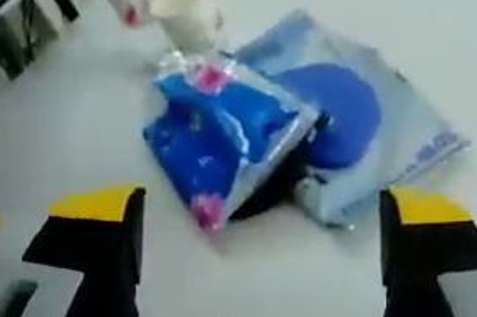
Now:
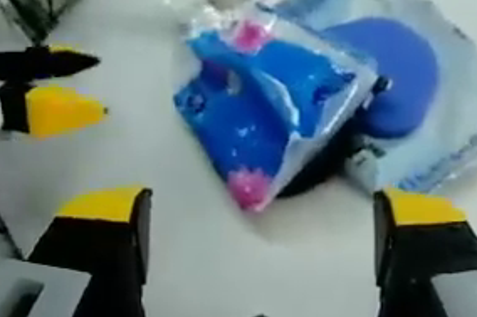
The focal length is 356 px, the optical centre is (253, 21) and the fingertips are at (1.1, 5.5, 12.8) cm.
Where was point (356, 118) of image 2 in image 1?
[300, 149]
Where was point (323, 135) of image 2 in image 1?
[268, 161]
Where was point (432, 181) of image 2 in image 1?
[367, 203]
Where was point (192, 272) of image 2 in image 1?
[158, 285]
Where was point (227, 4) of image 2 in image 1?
[193, 49]
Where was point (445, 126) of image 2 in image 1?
[384, 157]
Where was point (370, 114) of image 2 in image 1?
[314, 147]
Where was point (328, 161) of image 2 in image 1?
[276, 187]
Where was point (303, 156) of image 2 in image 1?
[253, 181]
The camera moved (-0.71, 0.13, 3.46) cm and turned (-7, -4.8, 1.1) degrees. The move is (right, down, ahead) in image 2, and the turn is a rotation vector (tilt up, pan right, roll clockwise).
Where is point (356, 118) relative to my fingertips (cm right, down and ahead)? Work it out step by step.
Same point in image 1: (300, 149)
Lens distortion: too large to triangulate
Depth ≈ 19.4 cm
Right of the camera ≈ 5.9 cm
Down from the camera ≈ 5.6 cm
Offset = (right, down, depth) − fingertips = (5.9, 5.6, 19.4) − (1.1, 5.5, 12.8) = (4.8, 0.1, 6.6) cm
Would the fingertips close on that exact spot? no
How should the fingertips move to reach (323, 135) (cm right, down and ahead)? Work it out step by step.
Same point in image 1: (268, 161)
Lens distortion: too large to triangulate
Depth ≈ 15.8 cm
Right of the camera ≈ 3.2 cm
Down from the camera ≈ 5.3 cm
Offset = (right, down, depth) − fingertips = (3.2, 5.3, 15.8) − (1.1, 5.5, 12.8) = (2.1, -0.2, 3.0) cm
Would the fingertips close on that exact spot? no
